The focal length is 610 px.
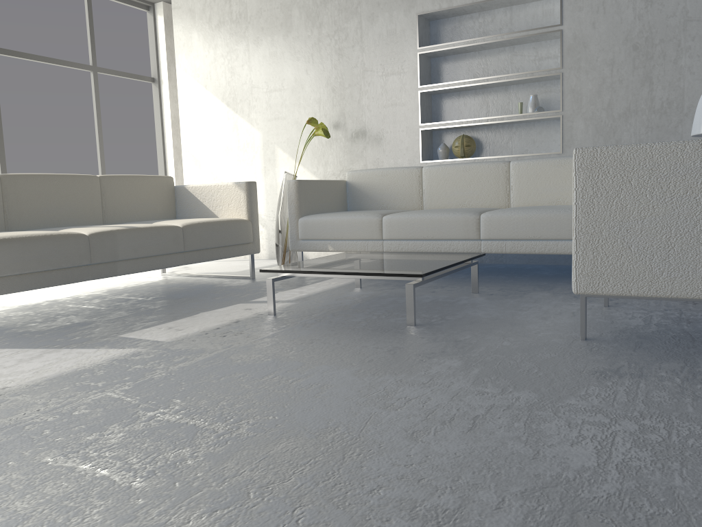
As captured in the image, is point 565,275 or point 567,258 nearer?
point 565,275

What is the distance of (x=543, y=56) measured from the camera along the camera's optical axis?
391 centimetres

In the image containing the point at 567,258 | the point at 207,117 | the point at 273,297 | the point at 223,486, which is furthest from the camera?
the point at 207,117

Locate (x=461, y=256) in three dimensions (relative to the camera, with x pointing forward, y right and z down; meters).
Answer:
(2.73, 0.50, -0.03)

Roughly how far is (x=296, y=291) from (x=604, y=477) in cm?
225

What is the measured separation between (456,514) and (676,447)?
48 centimetres

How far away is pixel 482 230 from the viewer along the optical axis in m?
3.16

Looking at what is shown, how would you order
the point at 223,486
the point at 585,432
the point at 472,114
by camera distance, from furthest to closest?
the point at 472,114, the point at 585,432, the point at 223,486

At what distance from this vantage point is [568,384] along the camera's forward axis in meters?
1.49

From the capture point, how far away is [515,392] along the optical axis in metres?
1.44

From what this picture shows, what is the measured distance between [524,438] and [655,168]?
95cm

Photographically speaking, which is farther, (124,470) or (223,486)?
(124,470)

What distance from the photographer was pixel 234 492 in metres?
1.00

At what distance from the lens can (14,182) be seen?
2.99 metres

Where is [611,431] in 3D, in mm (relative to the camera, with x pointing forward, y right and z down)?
(1189, 509, 329)

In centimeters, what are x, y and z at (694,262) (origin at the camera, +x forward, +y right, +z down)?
(167, 95, 0)

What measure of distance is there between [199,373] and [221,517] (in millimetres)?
818

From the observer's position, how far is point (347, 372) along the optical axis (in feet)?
5.44

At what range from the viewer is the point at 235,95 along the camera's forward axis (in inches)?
192

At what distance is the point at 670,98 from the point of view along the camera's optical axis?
3.41m

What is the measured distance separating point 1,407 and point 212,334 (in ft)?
2.64

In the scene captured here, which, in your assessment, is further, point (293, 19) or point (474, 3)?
point (293, 19)

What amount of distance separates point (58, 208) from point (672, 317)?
2916 mm
